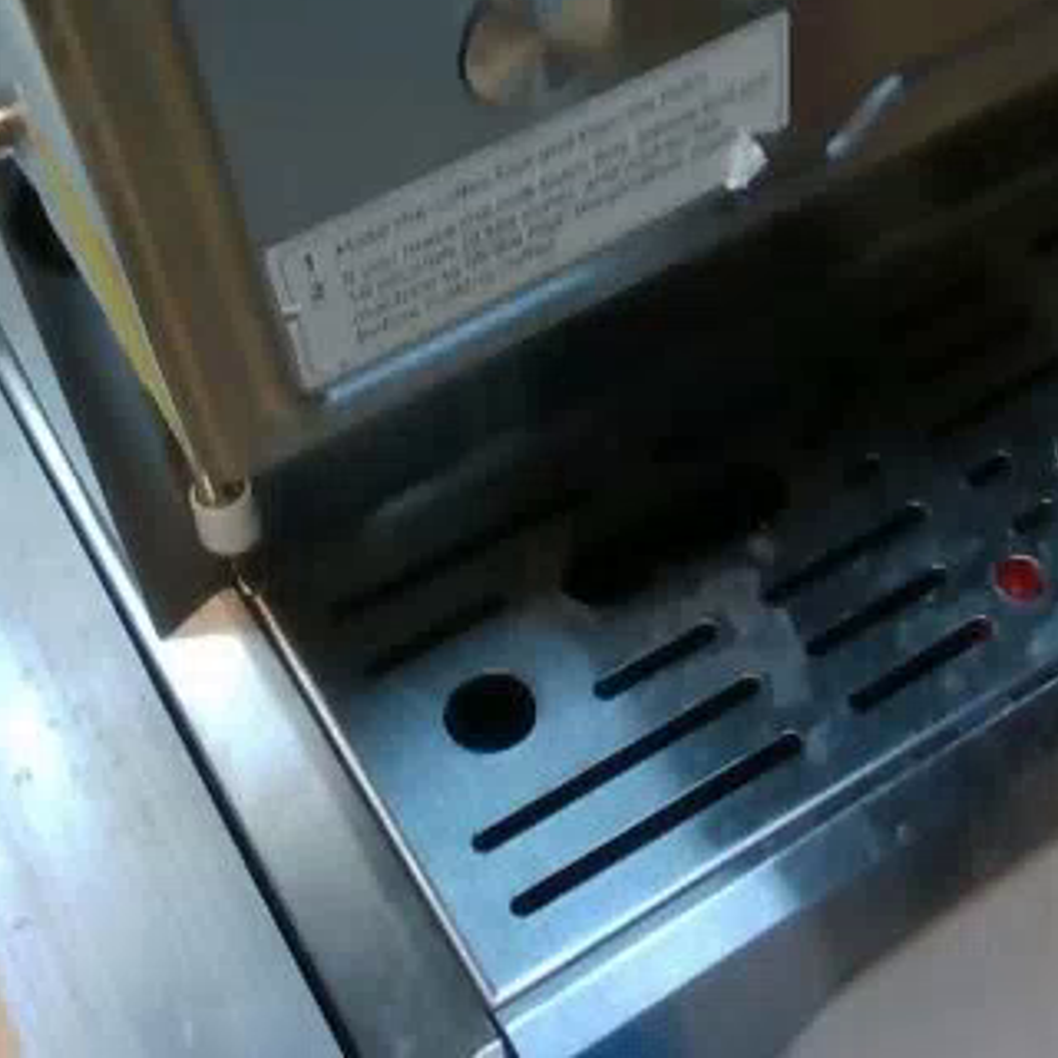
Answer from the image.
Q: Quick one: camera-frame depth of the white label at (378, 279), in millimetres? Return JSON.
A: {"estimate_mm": 228}
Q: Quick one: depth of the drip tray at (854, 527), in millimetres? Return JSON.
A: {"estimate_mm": 430}
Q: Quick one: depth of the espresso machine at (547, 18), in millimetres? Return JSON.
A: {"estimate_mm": 215}
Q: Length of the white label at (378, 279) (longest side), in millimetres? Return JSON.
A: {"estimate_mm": 67}
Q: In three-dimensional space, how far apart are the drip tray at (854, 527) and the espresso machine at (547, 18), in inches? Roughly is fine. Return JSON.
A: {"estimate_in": 9}
